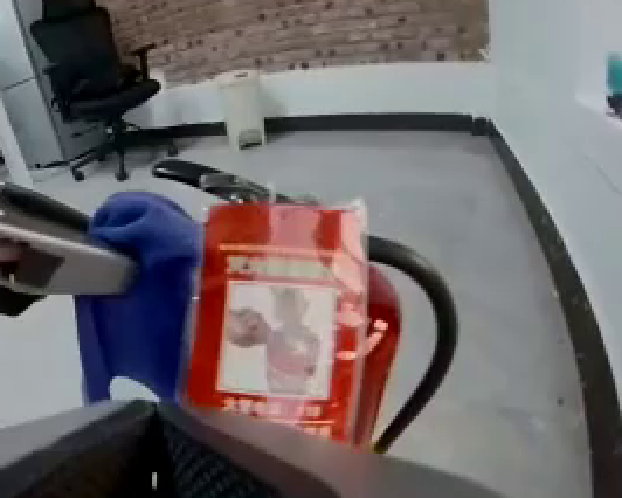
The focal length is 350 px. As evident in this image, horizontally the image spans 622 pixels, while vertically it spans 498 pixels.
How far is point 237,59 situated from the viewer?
78.60 inches

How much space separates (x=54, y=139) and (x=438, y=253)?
2393 mm

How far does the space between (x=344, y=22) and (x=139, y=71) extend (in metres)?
1.207

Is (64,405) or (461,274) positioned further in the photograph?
(461,274)

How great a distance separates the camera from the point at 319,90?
197.7 cm

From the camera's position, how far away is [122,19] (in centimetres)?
193.6

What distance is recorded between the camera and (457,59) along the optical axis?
1.759 m

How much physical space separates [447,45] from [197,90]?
1499 mm

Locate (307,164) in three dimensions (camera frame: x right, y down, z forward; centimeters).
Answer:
(-0.5, -37.6, 161.9)

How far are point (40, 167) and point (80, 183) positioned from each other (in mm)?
886

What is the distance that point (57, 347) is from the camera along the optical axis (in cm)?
67.2

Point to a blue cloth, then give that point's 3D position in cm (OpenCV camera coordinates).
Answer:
[136, 263], at (-9.0, 0.8, 17.0)

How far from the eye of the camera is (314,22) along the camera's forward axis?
1798mm

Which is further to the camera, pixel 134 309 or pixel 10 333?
pixel 10 333

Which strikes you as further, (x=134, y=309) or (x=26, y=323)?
(x=26, y=323)

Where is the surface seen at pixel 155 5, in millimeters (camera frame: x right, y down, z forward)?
(-883, -1614, 1855)

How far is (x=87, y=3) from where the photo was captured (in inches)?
62.45

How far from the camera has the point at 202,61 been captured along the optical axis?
80.35 inches
